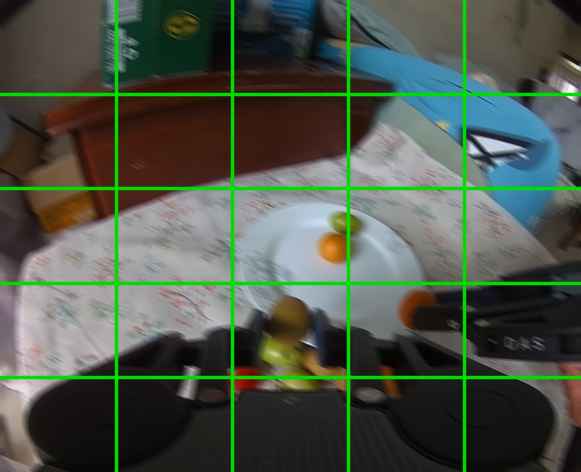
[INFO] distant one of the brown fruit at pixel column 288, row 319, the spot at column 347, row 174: spot at column 347, row 174
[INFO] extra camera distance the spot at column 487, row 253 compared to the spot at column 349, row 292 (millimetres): 50
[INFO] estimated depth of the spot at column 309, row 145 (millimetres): 400
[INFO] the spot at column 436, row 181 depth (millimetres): 363
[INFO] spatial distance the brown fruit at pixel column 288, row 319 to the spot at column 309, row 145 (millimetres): 326
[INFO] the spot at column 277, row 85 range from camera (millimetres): 283
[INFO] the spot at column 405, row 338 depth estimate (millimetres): 94
